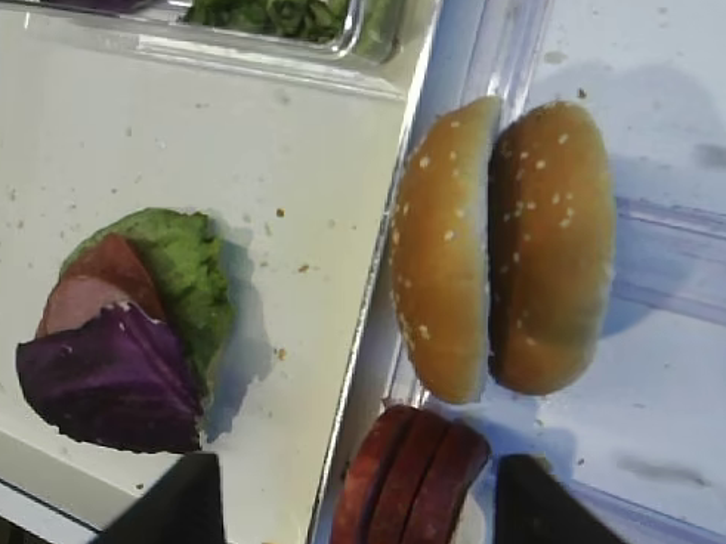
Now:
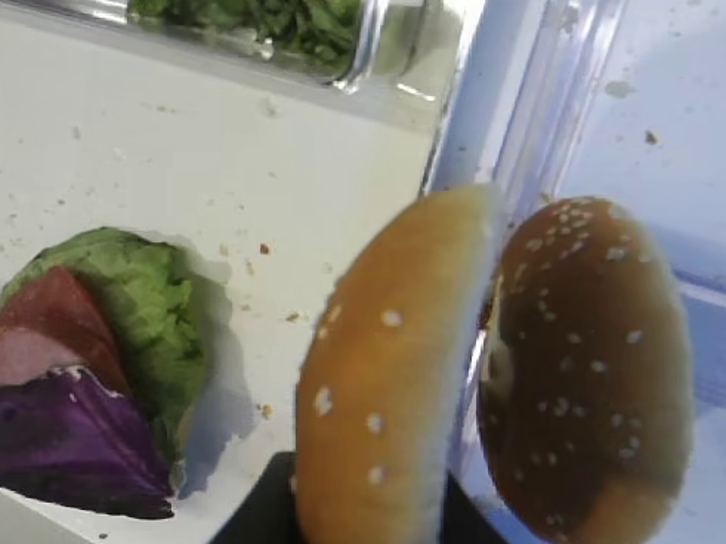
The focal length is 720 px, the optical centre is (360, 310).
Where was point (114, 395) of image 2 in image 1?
[156, 322]
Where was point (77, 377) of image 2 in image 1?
[126, 309]
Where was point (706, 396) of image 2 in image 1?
[643, 301]
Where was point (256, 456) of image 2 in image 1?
[273, 395]
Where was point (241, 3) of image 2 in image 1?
[263, 14]
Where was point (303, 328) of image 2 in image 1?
[314, 277]
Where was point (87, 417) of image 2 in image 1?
[133, 342]
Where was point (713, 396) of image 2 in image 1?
[649, 300]
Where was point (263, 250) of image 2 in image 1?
[279, 214]
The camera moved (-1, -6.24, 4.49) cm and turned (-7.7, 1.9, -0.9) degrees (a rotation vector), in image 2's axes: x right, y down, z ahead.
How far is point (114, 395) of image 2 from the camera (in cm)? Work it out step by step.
Same point in image 1: (156, 322)
Lens distortion: small
With the camera's turn undone = (156, 322) rotated by (7.7, -1.9, 0.9) degrees = (129, 221)
Shift in y = 221 - 395 = -174 px
Pixels from centre = 221 - 310 = -89 px
Depth = (focal length * move down - pixels from centre * move ahead) / shift = (720 * (-6.24) - (-89) * 4.49) / (-174) = (-4492.8 - (-399.61)) / (-174) = -4093.19 / (-174) = 23.5 cm
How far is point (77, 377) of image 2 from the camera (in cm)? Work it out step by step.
Same point in image 1: (126, 309)
Lens distortion: small
With the camera's turn undone = (126, 309) rotated by (7.7, -1.9, 0.9) degrees = (98, 207)
Shift in y = 207 - 377 = -170 px
Pixels from centre = 207 - 310 = -103 px
Depth = (focal length * move down - pixels from centre * move ahead) / shift = (720 * (-6.24) - (-103) * 4.49) / (-170) = (-4492.8 - (-462.47)) / (-170) = -4030.33 / (-170) = 23.7 cm
